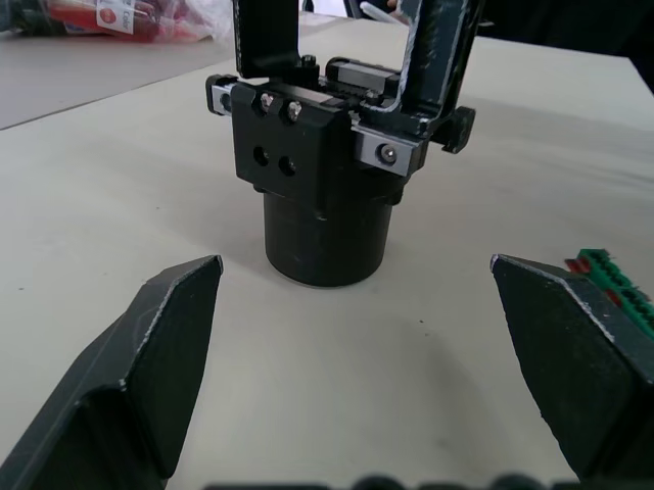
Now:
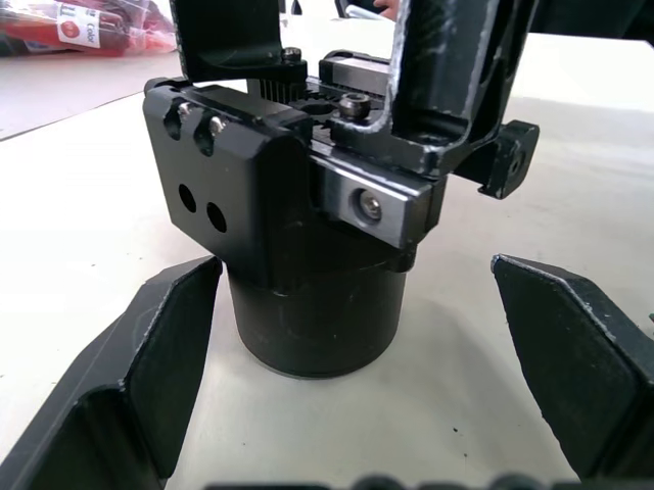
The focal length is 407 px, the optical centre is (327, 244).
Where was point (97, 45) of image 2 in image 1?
[130, 31]
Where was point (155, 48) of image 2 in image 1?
[182, 37]
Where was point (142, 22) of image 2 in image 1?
[173, 13]
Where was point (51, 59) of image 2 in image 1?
[87, 41]
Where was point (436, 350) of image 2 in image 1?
[402, 274]
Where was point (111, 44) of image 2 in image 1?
[143, 31]
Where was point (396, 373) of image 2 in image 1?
[371, 286]
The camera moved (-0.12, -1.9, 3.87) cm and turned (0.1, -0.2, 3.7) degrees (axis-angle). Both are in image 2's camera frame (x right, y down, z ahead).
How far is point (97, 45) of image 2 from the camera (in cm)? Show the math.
Same point in image 1: (130, 31)
Lens distortion: small
Corrected for the turn = (130, 31) rotated by (-0.1, 0.2, -3.7) degrees = (119, 45)
Disparity in x = 119 − 97 = 22 px
Pixels from centre = 119 − 327 = -208 px
Depth = (focal length × move right − pixels from centre × move ahead) / disparity = (407 × (-0.12) − (-208) × 3.87) / 22 = (-48.84 − (-804.96)) / 22 = 756.12 / 22 = 34.4 cm
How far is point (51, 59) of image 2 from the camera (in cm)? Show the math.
Same point in image 1: (87, 41)
Lens distortion: small
Corrected for the turn = (87, 41) rotated by (-0.1, 0.2, -3.7) degrees = (77, 58)
Disparity in x = 77 − 51 = 26 px
Pixels from centre = 77 − 327 = -250 px
Depth = (focal length × move right − pixels from centre × move ahead) / disparity = (407 × (-0.12) − (-250) × 3.87) / 26 = (-48.84 − (-967.5)) / 26 = 918.66 / 26 = 35.3 cm
